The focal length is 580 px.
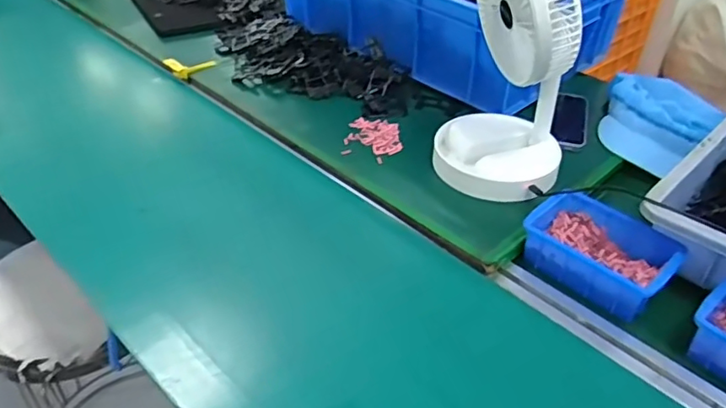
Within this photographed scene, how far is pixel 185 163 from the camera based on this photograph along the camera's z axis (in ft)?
2.586

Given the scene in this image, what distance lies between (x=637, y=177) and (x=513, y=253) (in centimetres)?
24.8

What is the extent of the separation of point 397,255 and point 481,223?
10.4 cm

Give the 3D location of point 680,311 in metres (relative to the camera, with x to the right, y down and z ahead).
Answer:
(0.343, 0.116, 0.604)

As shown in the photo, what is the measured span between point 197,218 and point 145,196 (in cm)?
7.8

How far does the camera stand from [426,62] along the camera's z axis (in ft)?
2.861

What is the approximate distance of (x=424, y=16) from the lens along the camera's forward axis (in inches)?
32.90

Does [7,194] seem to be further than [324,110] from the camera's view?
No

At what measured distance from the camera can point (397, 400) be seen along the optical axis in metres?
0.504

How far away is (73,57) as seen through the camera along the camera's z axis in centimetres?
99.4

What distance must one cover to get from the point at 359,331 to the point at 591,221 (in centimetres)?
28.4

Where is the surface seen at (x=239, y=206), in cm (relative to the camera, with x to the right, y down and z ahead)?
(-14.8, 0.2, 72.3)

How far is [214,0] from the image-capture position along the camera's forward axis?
3.642ft

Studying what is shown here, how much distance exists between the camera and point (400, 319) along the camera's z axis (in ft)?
1.878

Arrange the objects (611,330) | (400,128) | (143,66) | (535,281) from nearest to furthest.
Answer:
1. (611,330)
2. (535,281)
3. (400,128)
4. (143,66)

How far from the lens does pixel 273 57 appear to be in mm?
928

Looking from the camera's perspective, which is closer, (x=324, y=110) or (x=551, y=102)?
(x=551, y=102)

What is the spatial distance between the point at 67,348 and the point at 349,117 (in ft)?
1.707

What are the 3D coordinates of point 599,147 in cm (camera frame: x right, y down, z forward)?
(32.2, -7.6, 76.3)

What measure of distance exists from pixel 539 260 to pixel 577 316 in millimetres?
75

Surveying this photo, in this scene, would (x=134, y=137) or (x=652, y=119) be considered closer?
(x=652, y=119)

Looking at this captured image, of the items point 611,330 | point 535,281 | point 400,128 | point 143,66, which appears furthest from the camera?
point 143,66

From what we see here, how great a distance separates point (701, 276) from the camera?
1.861 feet
